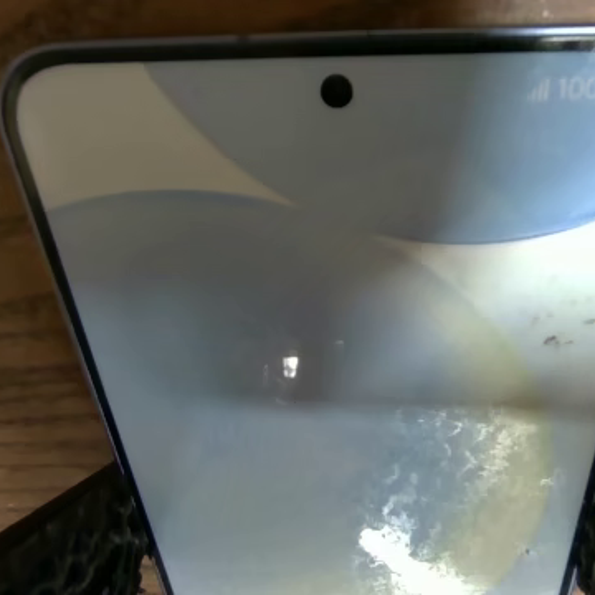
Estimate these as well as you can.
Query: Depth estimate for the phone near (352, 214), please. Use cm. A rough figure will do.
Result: 7 cm.
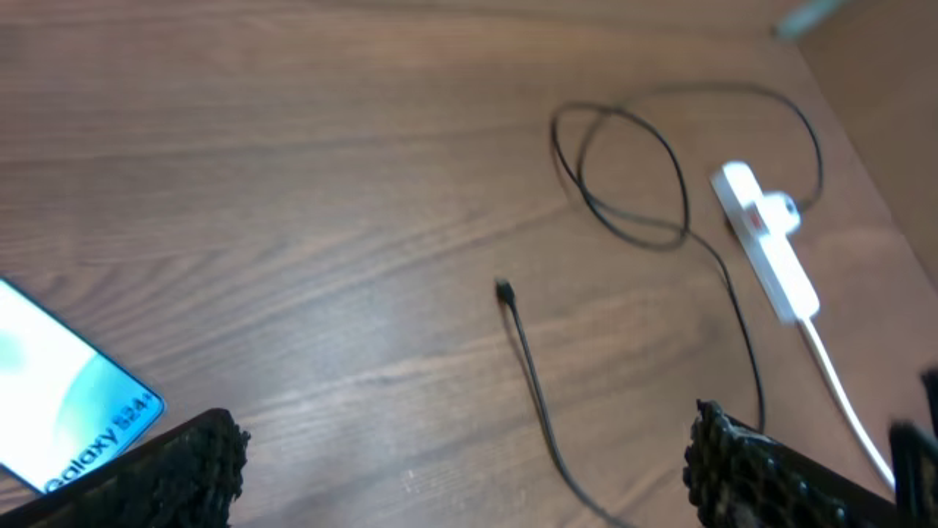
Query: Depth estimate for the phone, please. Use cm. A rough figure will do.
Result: 29 cm.
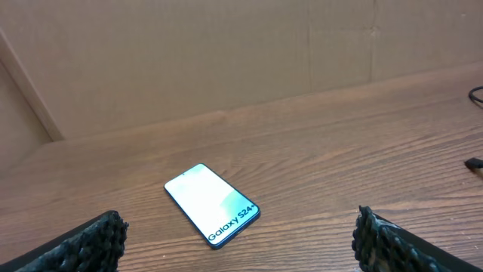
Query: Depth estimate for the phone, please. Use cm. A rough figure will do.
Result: 32 cm.
